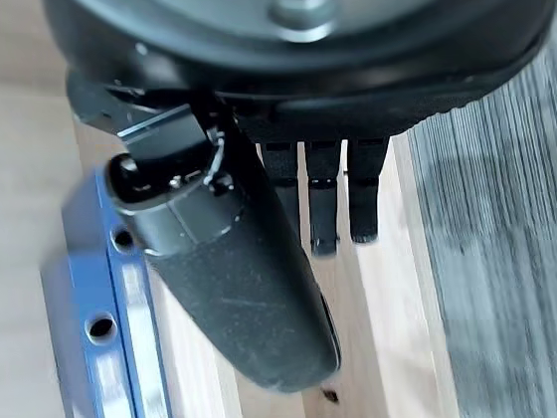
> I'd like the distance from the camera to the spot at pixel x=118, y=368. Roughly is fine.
I'd say 31 centimeters.
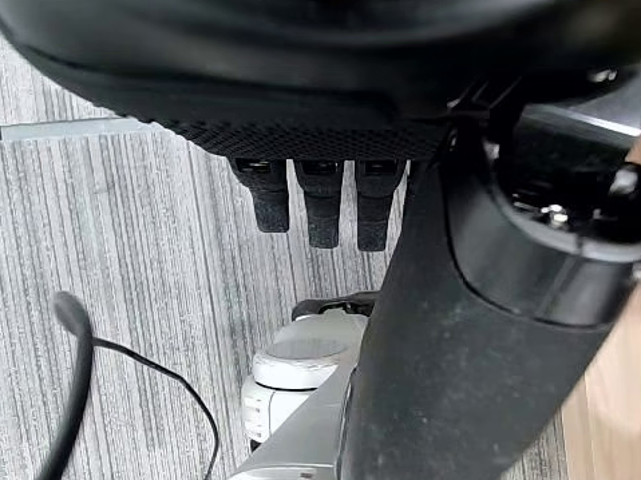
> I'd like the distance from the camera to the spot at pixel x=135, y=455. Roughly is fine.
I'd say 60 centimeters.
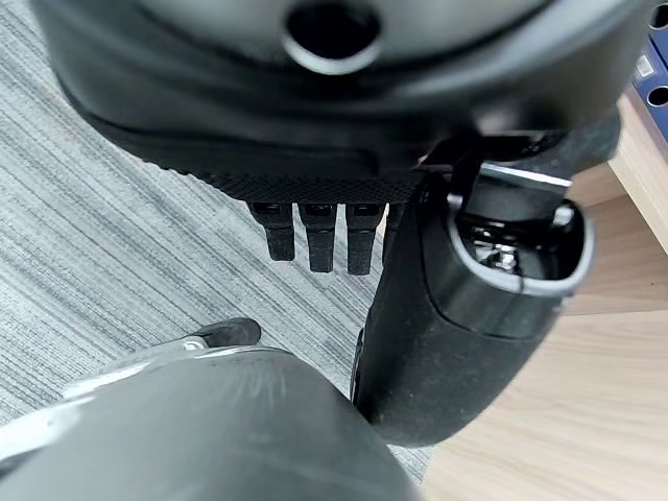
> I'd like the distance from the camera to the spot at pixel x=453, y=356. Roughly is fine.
I'd say 8 centimeters.
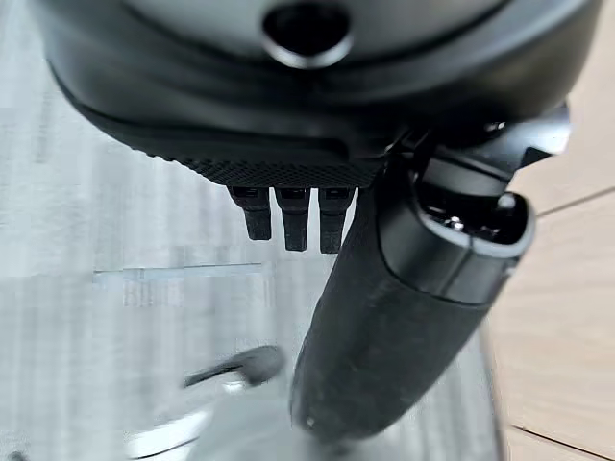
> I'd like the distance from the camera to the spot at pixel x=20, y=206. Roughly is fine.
I'd say 52 centimeters.
